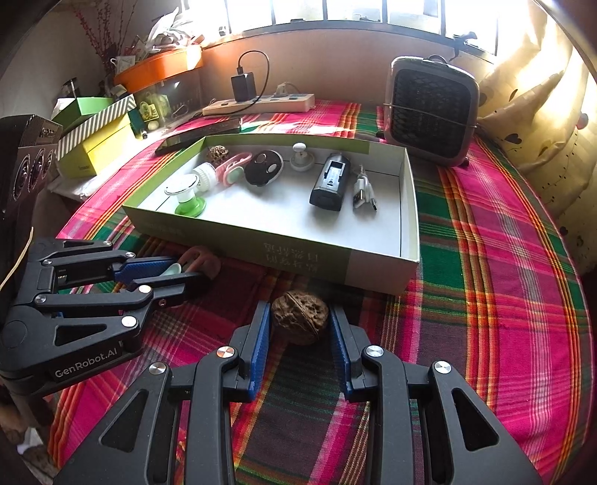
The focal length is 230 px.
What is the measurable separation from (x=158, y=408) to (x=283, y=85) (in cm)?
54.1

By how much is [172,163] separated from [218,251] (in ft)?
0.45

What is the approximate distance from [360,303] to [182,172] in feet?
0.77

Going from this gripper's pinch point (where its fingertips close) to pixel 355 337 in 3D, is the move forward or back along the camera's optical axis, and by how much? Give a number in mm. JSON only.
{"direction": "back", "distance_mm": 41}

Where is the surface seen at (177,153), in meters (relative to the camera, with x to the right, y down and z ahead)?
(-0.195, -0.160, 0.318)

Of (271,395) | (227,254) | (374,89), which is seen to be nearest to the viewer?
(271,395)

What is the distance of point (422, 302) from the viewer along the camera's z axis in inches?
5.13

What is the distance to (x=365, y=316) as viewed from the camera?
129 mm

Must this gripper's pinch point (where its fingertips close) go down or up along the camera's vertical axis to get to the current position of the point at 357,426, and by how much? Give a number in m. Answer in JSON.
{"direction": "down", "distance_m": 0.053}

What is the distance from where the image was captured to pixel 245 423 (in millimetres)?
93

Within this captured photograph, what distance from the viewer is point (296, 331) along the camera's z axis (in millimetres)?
106

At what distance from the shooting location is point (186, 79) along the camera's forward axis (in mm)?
466

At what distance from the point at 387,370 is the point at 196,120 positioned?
599 mm

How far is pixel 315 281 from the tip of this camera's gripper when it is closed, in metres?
0.03

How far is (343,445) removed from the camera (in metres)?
0.08

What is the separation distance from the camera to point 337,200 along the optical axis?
17.9 cm

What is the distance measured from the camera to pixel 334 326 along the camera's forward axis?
3.85 inches

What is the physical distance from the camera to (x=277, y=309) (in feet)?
0.37

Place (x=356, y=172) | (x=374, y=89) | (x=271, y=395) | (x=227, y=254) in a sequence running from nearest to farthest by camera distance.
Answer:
(x=271, y=395), (x=227, y=254), (x=356, y=172), (x=374, y=89)

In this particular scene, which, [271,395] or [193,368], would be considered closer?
[193,368]

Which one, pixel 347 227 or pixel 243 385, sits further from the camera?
pixel 347 227

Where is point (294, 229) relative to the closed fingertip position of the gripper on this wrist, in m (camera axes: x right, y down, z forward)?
(-0.003, -0.053, 0.049)

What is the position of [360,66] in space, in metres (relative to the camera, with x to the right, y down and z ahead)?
(0.150, -0.429, 0.395)

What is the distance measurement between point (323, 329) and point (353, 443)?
0.215 feet

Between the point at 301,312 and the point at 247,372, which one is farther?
the point at 301,312

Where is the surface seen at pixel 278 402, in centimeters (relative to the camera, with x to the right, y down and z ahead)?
(-1.0, 7.9, 10.1)

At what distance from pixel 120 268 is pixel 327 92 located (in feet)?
1.88
